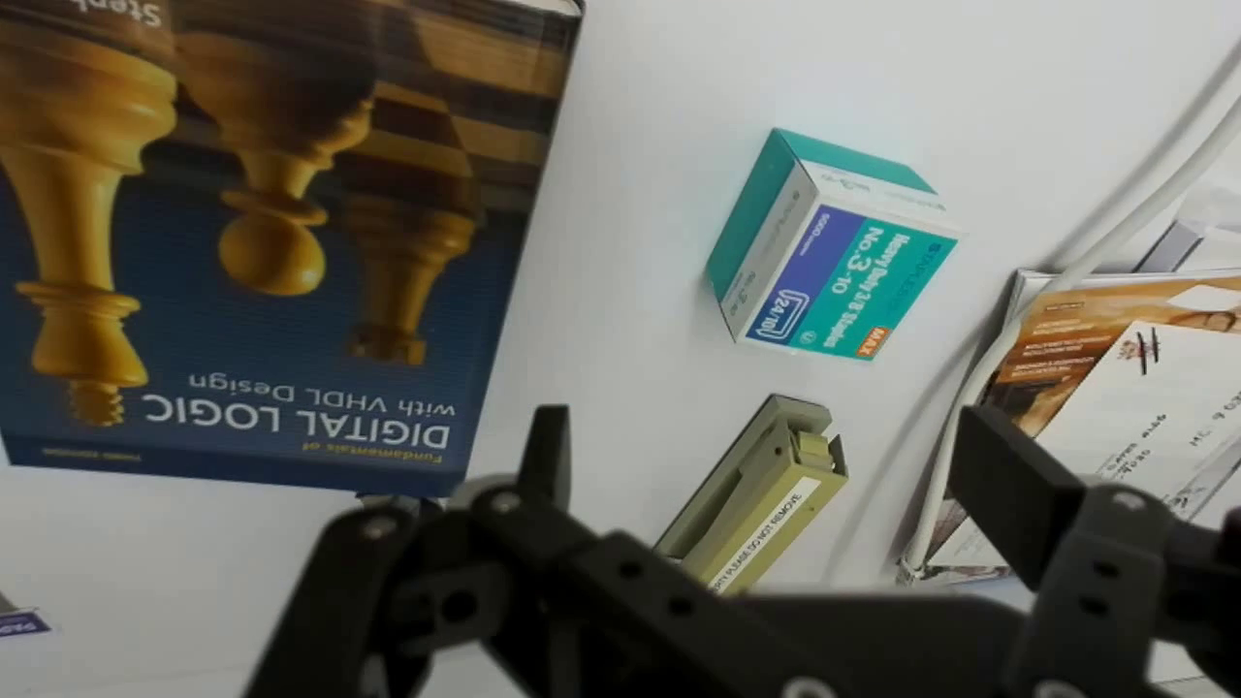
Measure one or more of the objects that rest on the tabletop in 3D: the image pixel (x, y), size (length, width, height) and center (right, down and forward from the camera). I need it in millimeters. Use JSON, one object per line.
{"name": "teal staple box", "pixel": [824, 247], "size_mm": [71, 70, 61], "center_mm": [85, -47, 304]}

